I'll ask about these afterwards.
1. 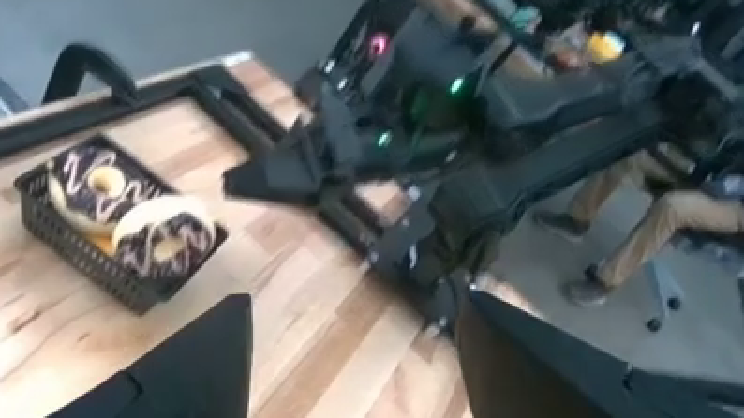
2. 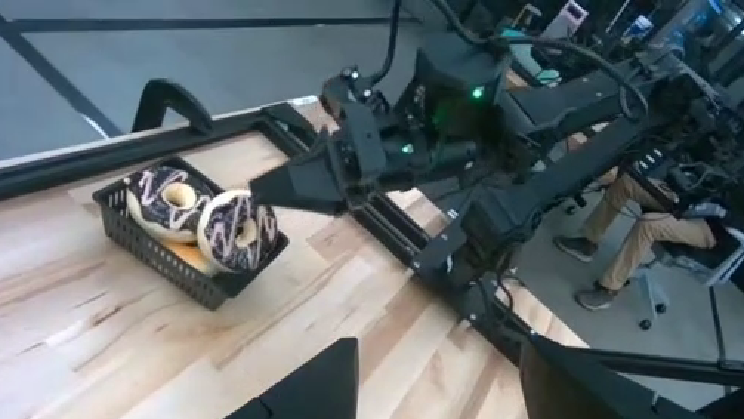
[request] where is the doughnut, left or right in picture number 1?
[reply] left
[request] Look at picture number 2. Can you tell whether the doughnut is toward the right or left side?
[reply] left
